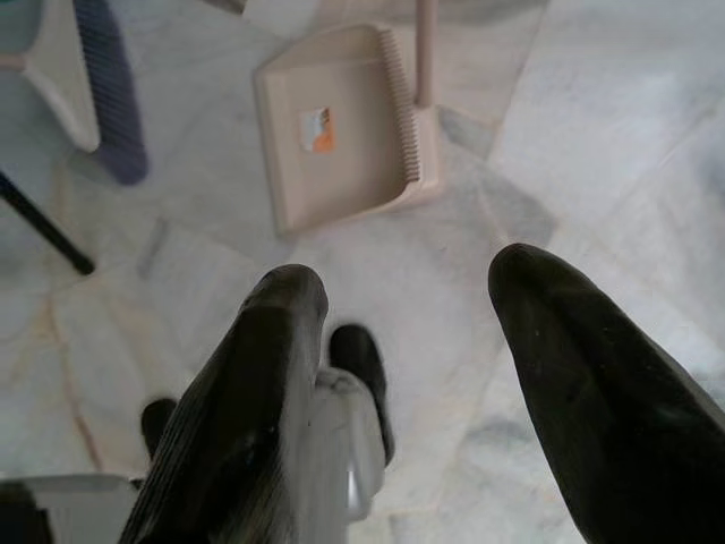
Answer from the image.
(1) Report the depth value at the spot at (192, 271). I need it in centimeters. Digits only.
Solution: 65.8
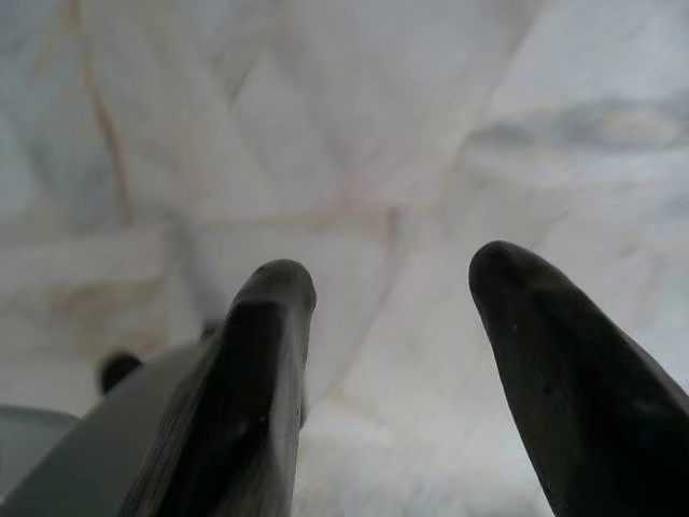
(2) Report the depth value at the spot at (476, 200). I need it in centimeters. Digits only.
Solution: 61.3
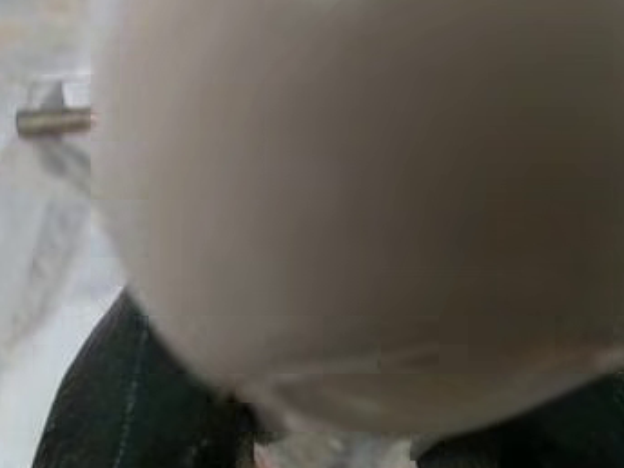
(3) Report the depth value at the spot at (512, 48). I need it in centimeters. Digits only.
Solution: 6.4
